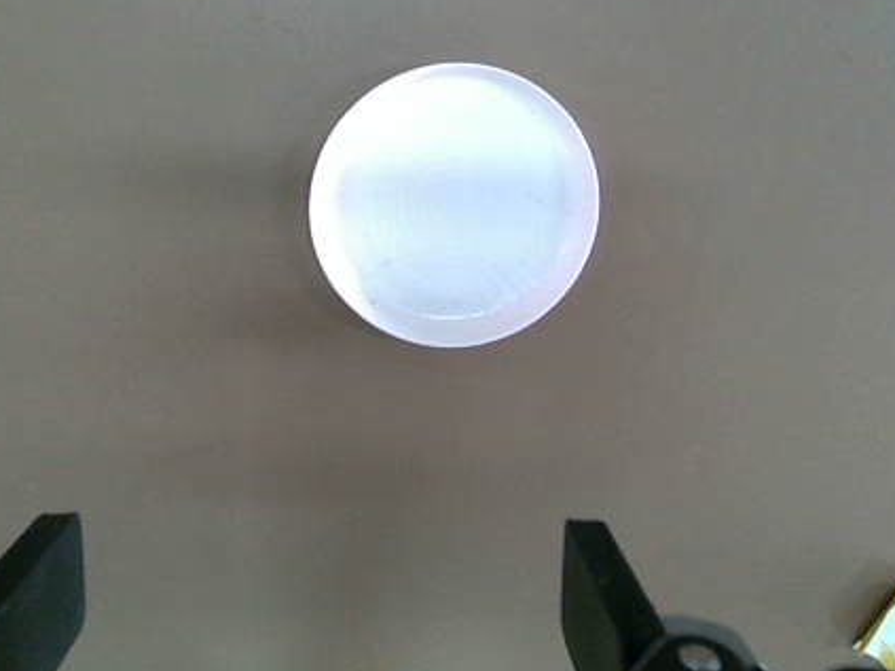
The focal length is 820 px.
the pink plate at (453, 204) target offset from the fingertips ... Right 2.3 inches; up 1.6 inches; forward 14.9 inches
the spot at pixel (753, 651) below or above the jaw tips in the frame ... Below
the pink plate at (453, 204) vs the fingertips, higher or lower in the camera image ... Higher
